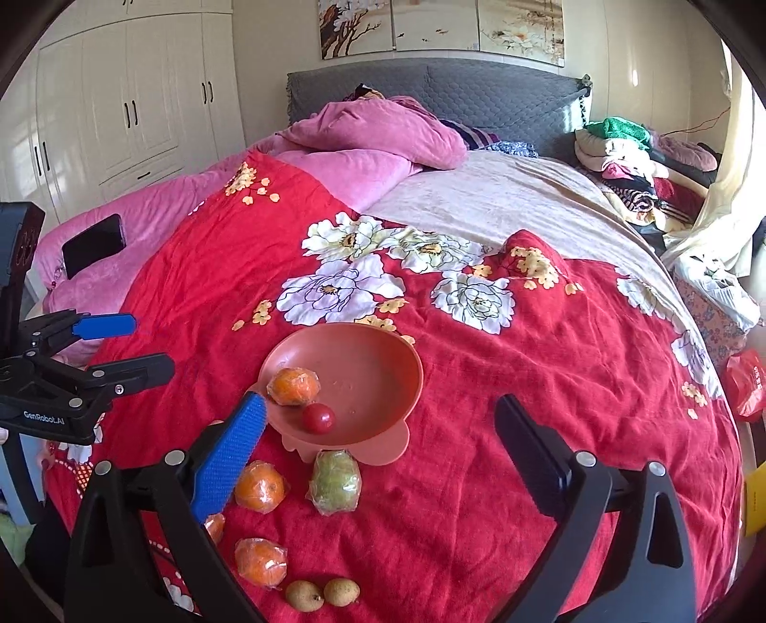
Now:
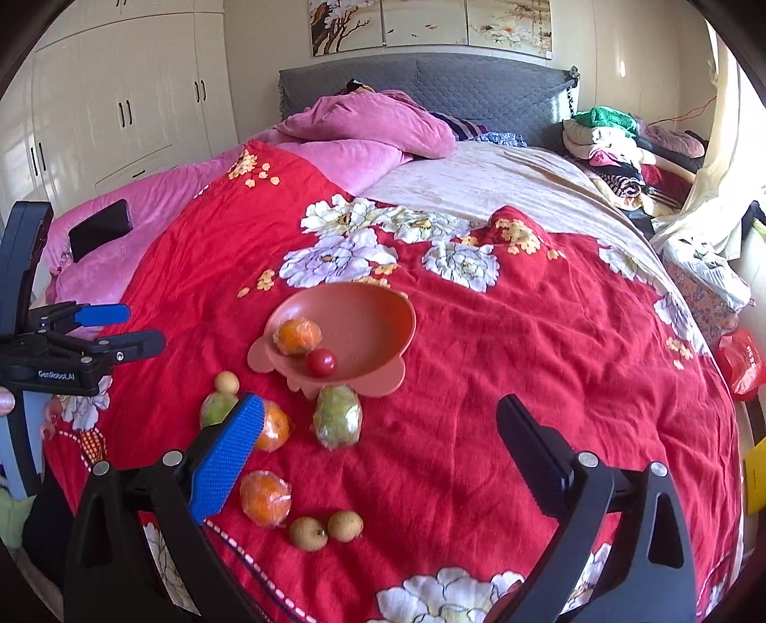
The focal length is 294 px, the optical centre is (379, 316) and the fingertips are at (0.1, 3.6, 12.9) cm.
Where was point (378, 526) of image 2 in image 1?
[375, 594]
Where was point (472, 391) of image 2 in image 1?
[480, 456]
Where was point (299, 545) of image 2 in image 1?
[296, 607]
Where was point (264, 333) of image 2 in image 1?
[258, 379]
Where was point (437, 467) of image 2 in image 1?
[438, 541]
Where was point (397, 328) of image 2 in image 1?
[402, 384]
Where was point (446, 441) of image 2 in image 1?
[449, 512]
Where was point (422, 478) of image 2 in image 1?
[421, 551]
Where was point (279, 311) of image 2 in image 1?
[275, 354]
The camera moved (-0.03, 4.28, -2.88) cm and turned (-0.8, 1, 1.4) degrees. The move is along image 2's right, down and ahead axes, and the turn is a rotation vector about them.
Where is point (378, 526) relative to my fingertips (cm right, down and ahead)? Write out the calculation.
In image 1: (375, 594)
Lens distortion: too large to triangulate
Depth ≈ 15.9 cm
Right of the camera ≈ -0.1 cm
Down from the camera ≈ 14.0 cm
From the fingertips = (right, down, depth) − fingertips = (-0.1, 14.0, 15.9) − (0.1, 3.6, 12.9) = (-0.2, 10.4, 3.0) cm
Is that point where the fingertips would close? no
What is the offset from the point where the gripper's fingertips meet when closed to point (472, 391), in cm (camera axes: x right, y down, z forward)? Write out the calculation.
In image 1: (480, 456)
Lens distortion: too large to triangulate
Depth ≈ 23.7 cm
Right of the camera ≈ 8.0 cm
Down from the camera ≈ 6.5 cm
From the fingertips = (right, down, depth) − fingertips = (8.0, 6.5, 23.7) − (0.1, 3.6, 12.9) = (7.9, 2.9, 10.8) cm
Is that point where the fingertips would close? no
